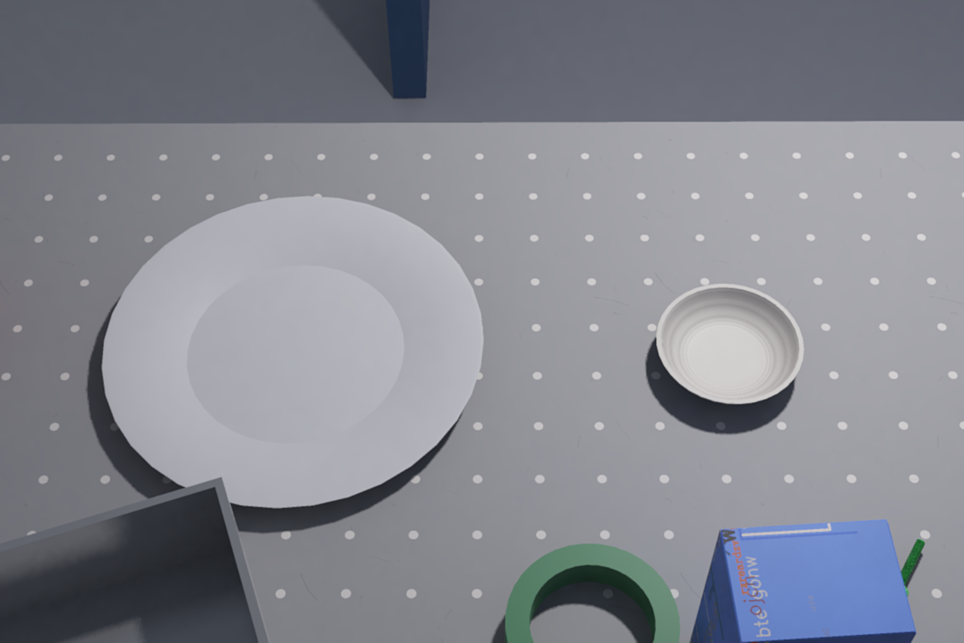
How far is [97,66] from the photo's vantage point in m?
2.35

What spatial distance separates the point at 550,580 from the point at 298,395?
22.4 centimetres

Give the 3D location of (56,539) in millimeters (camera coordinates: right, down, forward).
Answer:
(-249, 128, 842)

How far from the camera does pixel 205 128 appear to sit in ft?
3.74

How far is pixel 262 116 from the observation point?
7.469 ft

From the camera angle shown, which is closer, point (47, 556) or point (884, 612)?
point (884, 612)

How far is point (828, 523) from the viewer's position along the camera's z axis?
30.12 inches

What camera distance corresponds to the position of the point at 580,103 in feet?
7.51

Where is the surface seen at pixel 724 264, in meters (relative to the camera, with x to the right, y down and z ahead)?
(0.178, -0.042, 1.054)

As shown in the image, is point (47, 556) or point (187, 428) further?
point (187, 428)

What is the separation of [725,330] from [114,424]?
0.43 m

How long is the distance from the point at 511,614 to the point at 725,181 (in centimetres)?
40.6

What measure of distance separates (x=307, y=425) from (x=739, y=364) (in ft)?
0.99

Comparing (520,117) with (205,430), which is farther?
(520,117)

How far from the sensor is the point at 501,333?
1.02 m

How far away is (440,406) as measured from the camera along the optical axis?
0.97 m

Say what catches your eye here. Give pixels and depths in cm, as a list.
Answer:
- plate [293, 351]: 100.7 cm

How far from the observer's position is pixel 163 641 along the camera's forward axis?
88.1cm
